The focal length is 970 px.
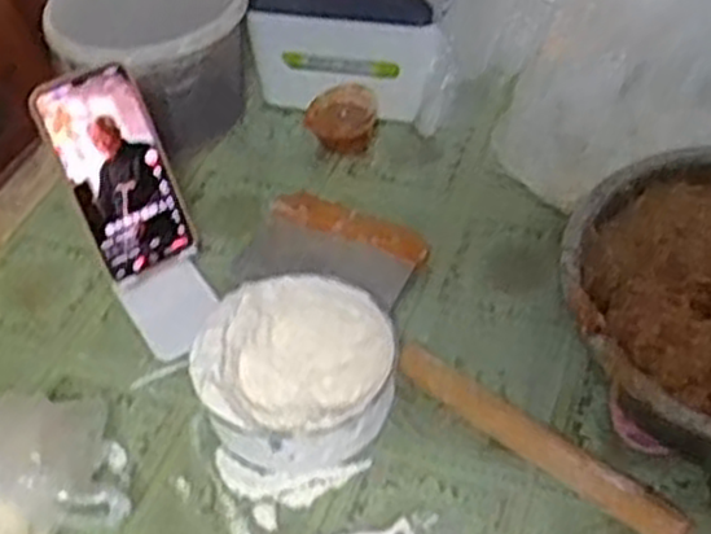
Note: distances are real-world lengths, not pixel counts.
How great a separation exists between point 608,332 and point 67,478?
0.35m

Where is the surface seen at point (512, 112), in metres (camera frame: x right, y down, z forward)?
(0.128, -0.127, 0.791)

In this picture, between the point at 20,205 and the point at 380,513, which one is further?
the point at 20,205

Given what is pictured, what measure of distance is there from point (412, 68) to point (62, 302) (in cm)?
36.7

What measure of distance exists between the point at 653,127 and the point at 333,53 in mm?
294

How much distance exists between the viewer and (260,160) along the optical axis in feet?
3.03

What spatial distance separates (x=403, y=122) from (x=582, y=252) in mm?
320

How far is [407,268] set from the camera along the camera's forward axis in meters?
0.78

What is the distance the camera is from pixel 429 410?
70.2cm

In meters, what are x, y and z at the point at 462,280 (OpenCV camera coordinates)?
(0.087, 0.011, 0.785)

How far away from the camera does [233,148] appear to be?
941mm

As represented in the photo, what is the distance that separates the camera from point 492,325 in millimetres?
759

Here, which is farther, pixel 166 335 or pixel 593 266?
pixel 166 335

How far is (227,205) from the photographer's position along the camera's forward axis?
0.86 m

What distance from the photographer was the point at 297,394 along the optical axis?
0.70 m

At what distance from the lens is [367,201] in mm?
853

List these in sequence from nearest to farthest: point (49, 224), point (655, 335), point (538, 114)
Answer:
point (655, 335)
point (538, 114)
point (49, 224)

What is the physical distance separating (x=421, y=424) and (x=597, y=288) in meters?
0.16

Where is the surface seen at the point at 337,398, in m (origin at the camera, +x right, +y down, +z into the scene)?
(-0.013, 0.092, 0.691)

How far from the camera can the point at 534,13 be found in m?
0.90

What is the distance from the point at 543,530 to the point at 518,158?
30.6cm

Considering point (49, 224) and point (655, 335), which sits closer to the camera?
point (655, 335)

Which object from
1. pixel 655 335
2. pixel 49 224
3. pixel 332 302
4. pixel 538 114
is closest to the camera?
pixel 655 335
